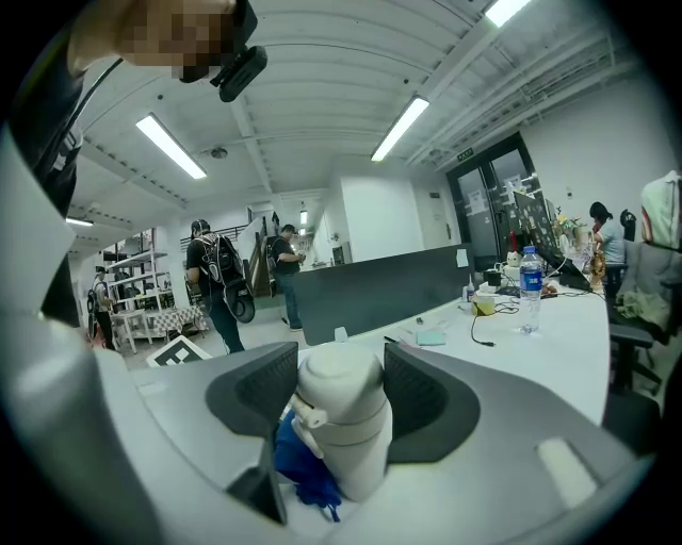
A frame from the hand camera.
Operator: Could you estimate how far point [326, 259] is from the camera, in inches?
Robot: It's about 157.6 inches away.
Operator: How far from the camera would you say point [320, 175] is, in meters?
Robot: Somewhere near 3.158 meters.
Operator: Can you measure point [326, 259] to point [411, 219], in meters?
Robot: Around 2.169 meters.
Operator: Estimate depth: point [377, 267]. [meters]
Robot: About 0.527 meters from the camera.
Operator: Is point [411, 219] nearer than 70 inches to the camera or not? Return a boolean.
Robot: False
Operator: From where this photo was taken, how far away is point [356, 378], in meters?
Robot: It's roughly 0.097 meters from the lens.
